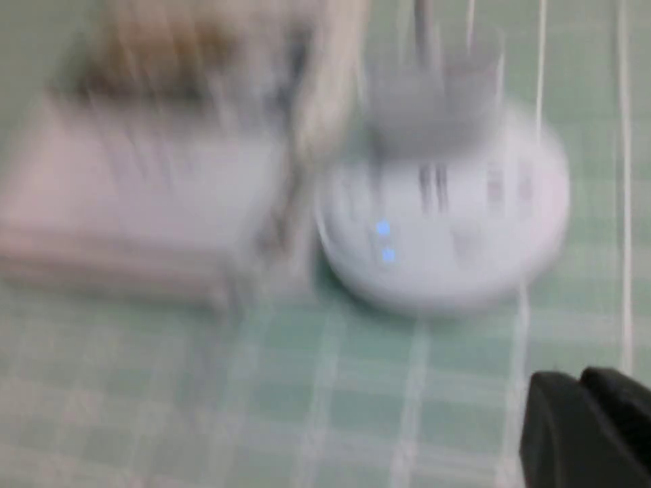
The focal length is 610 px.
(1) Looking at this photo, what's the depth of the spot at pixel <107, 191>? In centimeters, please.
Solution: 39.3 centimeters, roughly.
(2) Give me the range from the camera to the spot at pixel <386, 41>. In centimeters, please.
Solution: Around 43.5 centimeters.
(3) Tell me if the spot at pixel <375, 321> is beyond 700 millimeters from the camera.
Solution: nope
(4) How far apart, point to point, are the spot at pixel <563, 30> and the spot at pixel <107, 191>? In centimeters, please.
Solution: ~31.2 centimeters
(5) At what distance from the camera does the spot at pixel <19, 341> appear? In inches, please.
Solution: Roughly 15.7 inches from the viewpoint.
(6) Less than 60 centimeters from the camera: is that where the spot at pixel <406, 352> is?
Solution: yep
